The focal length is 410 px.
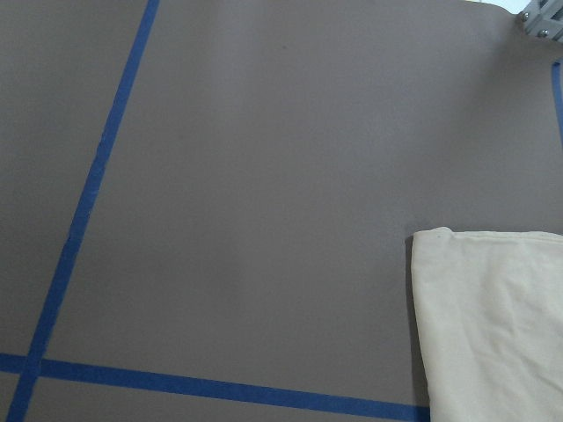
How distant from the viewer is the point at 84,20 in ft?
1.099

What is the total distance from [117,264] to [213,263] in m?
0.062

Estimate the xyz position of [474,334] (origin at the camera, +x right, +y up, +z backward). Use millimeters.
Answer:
(136, -86, -289)

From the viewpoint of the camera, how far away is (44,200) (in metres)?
0.275

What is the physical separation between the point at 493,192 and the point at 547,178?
0.061 meters

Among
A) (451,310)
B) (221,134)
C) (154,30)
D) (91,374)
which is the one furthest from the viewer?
(154,30)

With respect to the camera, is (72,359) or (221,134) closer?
(72,359)

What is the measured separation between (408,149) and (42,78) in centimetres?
29.5

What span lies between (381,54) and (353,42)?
0.094 ft

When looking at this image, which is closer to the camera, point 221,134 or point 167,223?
point 167,223

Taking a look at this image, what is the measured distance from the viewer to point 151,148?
304mm

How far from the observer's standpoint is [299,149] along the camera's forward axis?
12.87 inches

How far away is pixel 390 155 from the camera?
341 mm

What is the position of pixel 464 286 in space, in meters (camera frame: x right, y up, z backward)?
(0.136, -0.054, -0.306)

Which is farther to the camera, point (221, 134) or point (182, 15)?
point (182, 15)

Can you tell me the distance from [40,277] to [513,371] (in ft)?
1.051

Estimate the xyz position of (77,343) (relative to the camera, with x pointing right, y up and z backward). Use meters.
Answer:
(-0.123, -0.078, -0.246)

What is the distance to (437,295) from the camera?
0.298 metres

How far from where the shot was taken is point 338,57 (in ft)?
1.216

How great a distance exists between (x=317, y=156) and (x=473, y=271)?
15.0cm

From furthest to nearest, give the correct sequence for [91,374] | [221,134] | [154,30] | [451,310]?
1. [154,30]
2. [221,134]
3. [451,310]
4. [91,374]

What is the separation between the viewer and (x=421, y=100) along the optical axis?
37.0 cm

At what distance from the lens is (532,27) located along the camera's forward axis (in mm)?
418
